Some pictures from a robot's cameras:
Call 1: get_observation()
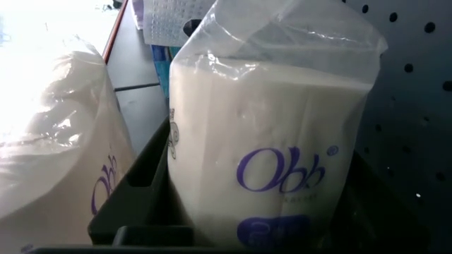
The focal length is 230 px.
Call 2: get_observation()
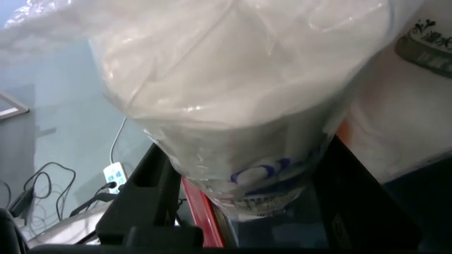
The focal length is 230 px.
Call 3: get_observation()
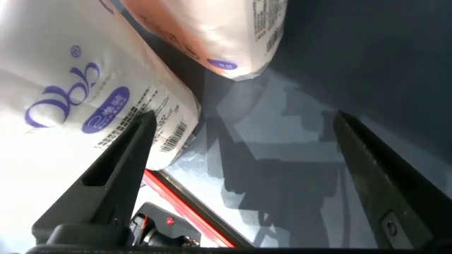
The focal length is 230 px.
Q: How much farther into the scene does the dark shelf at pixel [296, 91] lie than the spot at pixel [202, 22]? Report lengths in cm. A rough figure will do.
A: 7 cm
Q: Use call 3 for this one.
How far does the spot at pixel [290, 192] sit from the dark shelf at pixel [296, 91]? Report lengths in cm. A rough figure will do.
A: 9 cm
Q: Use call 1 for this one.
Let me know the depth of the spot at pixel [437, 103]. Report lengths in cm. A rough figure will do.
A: 14 cm
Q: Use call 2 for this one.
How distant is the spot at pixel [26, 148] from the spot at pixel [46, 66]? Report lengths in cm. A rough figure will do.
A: 55 cm
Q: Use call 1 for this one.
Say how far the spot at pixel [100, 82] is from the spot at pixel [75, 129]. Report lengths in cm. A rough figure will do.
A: 6 cm
